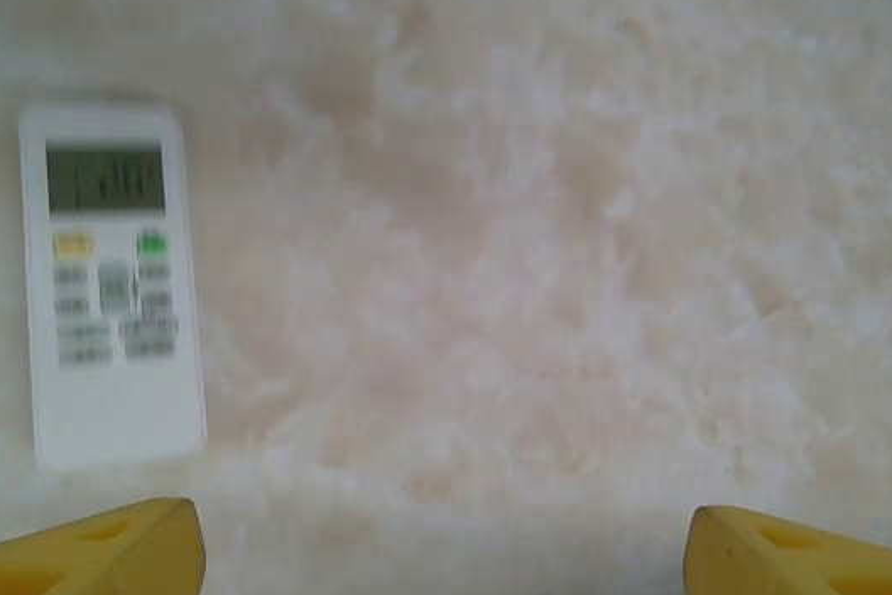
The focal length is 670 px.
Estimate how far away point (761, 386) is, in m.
0.356
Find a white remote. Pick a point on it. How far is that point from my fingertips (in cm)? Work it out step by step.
Where the fingertips would meet: at (445, 535), depth ≈ 9.4 cm
White remote: at (110, 291), depth ≈ 23.2 cm
Forward = object depth - fingertip depth = 23.2 - 9.4 = 13.8 cm
Right of the fingertips ≈ -11.6 cm
Down from the fingertips ≈ -3.5 cm
Distance = sqrt(forward^2 + right^2 + down^2) = sqrt(13.8^2 + (-11.6)^2 + (-3.5)^2) = 18.4 cm
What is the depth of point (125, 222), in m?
0.238
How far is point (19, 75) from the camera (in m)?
0.249
